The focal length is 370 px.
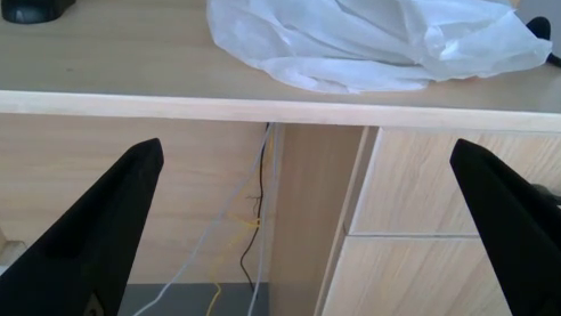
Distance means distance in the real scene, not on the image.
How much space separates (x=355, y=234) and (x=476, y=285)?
0.662 feet

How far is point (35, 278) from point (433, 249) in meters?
0.406

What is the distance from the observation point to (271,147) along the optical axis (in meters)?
0.829

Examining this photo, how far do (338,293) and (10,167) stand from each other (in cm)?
81.5

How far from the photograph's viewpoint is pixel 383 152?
0.316m

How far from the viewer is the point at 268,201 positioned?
93.1 centimetres

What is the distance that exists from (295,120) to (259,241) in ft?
2.551

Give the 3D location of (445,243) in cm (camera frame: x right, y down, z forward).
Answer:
(17.9, 9.4, 40.1)

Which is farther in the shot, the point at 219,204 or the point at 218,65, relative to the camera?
the point at 219,204

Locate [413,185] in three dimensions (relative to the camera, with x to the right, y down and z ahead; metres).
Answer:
(0.123, 0.026, 0.343)

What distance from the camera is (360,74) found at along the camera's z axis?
0.291 meters

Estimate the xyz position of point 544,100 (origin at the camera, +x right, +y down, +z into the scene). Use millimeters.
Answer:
(223, -48, 312)

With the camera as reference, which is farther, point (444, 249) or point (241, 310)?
point (241, 310)

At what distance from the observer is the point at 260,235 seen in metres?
1.006

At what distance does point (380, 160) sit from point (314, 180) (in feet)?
0.615

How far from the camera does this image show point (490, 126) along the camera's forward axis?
0.993 ft

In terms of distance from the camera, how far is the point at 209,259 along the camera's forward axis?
1.063m

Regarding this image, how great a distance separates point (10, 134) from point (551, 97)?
3.094 feet

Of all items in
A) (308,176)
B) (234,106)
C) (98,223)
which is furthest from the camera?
(308,176)

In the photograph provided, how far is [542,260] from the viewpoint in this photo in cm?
8.3

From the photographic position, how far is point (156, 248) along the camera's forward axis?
3.402 feet

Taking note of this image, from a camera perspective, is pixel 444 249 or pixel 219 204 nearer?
pixel 444 249

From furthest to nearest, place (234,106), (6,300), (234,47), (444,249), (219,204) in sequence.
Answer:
1. (219,204)
2. (444,249)
3. (234,47)
4. (234,106)
5. (6,300)
